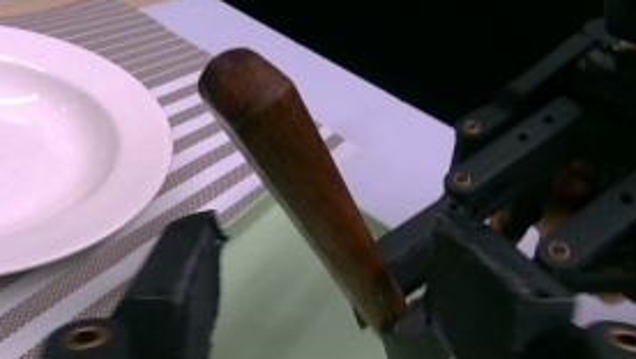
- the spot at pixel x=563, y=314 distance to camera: 71 mm.
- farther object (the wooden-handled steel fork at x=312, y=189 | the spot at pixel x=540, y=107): The spot at pixel x=540, y=107.
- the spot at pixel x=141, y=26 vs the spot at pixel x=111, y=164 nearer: The spot at pixel x=111, y=164.
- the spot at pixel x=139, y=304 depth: 70 mm.
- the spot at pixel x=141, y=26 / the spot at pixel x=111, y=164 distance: 233 mm.
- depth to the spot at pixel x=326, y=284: 287 mm.
